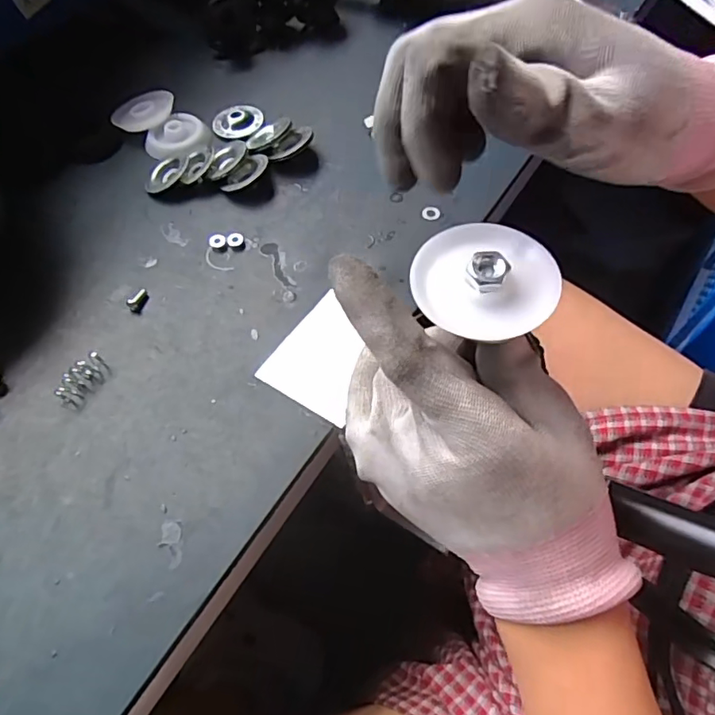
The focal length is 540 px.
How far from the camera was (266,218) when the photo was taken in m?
0.368

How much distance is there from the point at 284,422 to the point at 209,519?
0.201 ft

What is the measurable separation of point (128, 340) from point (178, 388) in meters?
0.048

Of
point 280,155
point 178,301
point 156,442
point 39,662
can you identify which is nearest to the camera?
point 39,662

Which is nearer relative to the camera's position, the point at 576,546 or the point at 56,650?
the point at 576,546

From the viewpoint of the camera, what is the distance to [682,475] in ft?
1.121

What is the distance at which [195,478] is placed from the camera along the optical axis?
0.275 m

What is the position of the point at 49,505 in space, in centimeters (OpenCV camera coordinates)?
(-15.4, 7.4, 27.0)

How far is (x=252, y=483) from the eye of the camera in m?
0.275

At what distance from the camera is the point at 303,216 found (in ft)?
1.200

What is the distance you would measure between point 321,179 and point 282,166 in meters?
0.031

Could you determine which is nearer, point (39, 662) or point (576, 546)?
point (576, 546)

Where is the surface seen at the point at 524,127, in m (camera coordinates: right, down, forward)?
(0.051, -0.070, 0.164)

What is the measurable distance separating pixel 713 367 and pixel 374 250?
0.390 meters

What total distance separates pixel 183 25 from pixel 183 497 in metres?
0.435

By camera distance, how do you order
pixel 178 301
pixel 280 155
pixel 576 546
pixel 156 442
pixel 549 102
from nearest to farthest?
pixel 549 102, pixel 576 546, pixel 156 442, pixel 178 301, pixel 280 155

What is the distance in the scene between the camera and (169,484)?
0.899 feet

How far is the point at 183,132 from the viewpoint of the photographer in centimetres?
40.5

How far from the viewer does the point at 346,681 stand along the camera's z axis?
624 mm

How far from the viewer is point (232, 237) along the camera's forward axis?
35.3 cm

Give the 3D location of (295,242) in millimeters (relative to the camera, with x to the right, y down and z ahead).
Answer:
(-40, -75, 353)

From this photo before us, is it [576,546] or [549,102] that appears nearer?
[549,102]

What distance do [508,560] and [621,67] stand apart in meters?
0.171
